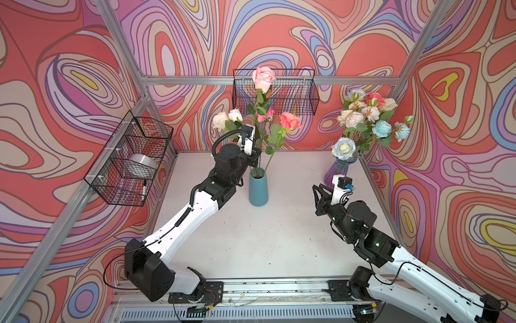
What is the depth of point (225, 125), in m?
0.756
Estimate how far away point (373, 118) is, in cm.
80.3
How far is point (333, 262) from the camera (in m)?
0.833
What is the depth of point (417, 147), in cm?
84.3
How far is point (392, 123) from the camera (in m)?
0.822
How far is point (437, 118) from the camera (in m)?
0.745
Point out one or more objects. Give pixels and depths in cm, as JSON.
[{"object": "teal peony flower stem", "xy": [382, 129], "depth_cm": 79.6}, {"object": "teal ceramic cylinder vase", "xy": [258, 196], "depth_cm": 99.1}, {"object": "white blue-edged rose stem", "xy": [344, 147], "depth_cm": 72.0}, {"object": "cream pink rose stem", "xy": [386, 108], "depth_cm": 83.2}, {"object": "silver tape roll", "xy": [147, 166], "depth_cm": 71.6}]
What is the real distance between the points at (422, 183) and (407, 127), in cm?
24.2
